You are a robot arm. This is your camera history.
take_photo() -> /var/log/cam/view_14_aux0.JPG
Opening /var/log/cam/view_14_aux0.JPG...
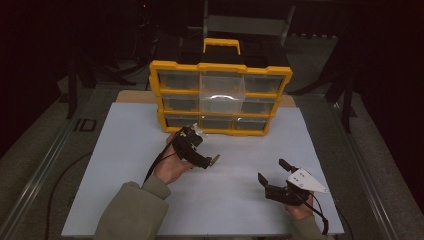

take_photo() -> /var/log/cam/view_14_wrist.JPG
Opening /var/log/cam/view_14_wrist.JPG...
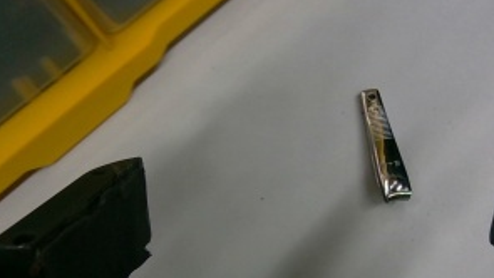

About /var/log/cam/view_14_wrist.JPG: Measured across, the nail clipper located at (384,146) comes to 1.2 centimeters.
